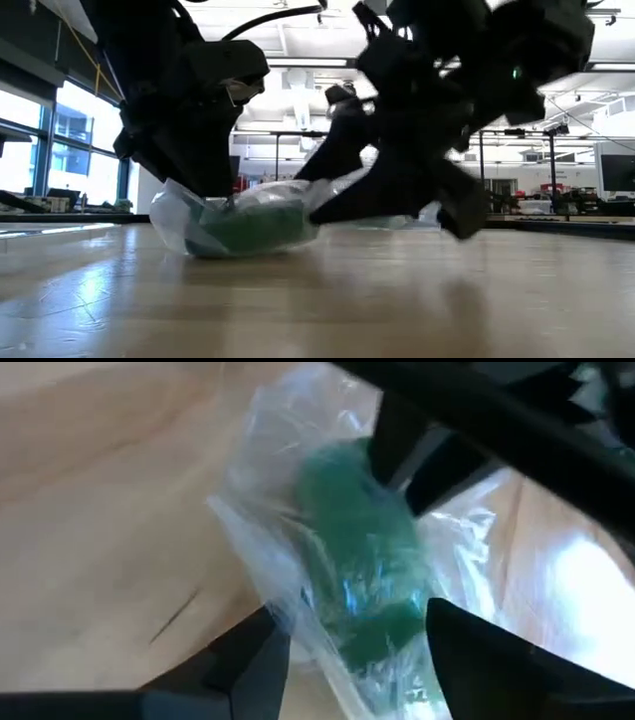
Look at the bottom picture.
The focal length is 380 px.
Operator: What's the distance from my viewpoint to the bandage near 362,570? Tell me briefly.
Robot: Close to 0.13 metres.
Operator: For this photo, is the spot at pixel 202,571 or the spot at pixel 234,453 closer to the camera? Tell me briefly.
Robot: The spot at pixel 202,571 is closer to the camera.
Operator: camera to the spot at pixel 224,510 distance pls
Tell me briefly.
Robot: Its depth is about 0.14 metres.
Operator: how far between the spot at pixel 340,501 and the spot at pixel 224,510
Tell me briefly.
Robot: roughly 0.04 metres
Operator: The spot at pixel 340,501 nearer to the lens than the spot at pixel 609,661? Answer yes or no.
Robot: Yes.
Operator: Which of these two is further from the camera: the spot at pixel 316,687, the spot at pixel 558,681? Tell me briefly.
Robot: The spot at pixel 316,687 is the farther one.
